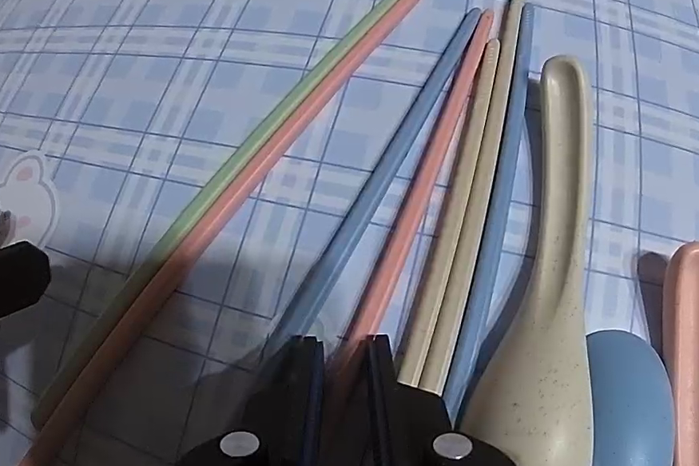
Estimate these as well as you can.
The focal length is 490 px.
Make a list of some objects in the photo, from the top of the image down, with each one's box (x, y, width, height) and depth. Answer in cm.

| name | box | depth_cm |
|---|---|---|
| blue chopstick | [264, 8, 217, 347] | 13.6 |
| pink chopstick | [321, 10, 173, 418] | 13.3 |

